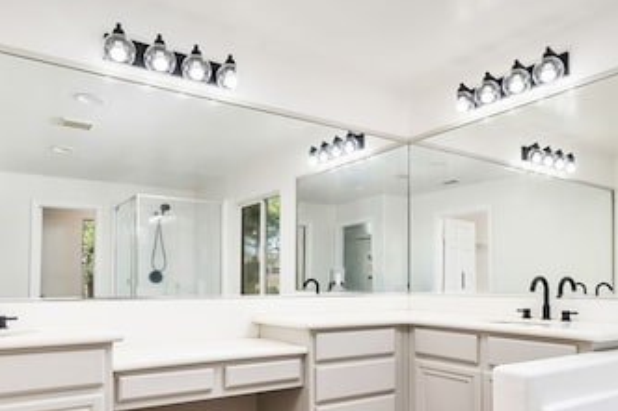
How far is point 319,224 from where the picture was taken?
11.0 ft

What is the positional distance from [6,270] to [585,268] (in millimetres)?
2755

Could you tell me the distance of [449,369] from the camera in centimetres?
252

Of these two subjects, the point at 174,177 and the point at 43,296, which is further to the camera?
the point at 174,177

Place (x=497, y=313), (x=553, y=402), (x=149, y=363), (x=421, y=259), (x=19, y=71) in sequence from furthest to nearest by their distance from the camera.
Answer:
(x=421, y=259) > (x=497, y=313) > (x=19, y=71) > (x=149, y=363) > (x=553, y=402)

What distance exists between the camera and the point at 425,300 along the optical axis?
343 centimetres

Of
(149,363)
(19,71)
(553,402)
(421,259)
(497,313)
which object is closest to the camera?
(553,402)

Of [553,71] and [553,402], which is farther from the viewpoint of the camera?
[553,71]

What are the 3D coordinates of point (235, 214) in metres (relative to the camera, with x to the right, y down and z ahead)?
(-0.41, 0.07, 2.95)

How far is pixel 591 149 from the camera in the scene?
2660 mm

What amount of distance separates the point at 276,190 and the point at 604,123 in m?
1.80

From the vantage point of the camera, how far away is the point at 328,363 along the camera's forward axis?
2494 millimetres

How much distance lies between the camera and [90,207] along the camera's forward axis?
255 centimetres

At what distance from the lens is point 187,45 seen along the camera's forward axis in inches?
113

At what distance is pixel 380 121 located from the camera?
361 centimetres

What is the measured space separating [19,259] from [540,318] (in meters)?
2.58

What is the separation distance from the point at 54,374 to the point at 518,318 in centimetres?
227

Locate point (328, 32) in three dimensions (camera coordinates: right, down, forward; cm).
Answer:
(11, -93, 298)

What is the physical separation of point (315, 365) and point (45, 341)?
1.21 m

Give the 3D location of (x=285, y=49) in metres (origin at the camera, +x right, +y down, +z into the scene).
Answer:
(-0.13, -0.89, 3.16)

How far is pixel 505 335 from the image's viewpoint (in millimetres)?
2290

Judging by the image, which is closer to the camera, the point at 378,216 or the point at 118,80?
the point at 118,80

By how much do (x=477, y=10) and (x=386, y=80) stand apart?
0.89 meters
